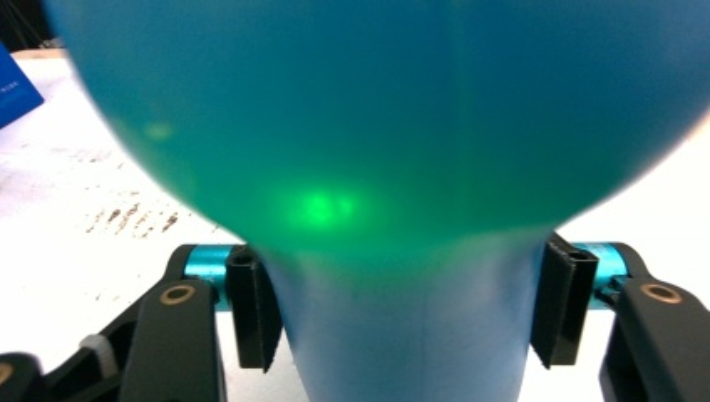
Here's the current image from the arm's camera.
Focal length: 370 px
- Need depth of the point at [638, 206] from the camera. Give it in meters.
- Roughly 0.194 m from the viewpoint.
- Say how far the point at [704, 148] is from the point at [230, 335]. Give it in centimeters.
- About 29.5 cm apart.
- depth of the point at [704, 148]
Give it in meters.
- About 0.223 m.
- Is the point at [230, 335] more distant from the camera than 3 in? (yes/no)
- Yes
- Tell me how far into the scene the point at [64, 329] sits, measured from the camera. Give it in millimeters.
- Approximately 182 mm.
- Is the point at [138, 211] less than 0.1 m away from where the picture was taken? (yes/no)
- No
